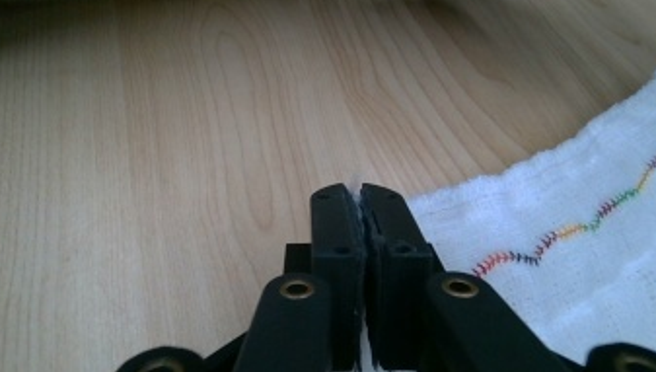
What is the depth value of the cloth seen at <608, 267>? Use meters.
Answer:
0.150 m
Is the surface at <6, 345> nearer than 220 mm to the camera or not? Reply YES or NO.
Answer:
YES
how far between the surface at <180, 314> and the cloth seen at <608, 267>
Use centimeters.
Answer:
14.7 cm
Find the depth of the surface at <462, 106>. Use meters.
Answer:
0.195 m
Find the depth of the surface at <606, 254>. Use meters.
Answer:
0.154 m
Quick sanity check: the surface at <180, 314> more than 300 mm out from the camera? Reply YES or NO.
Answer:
NO
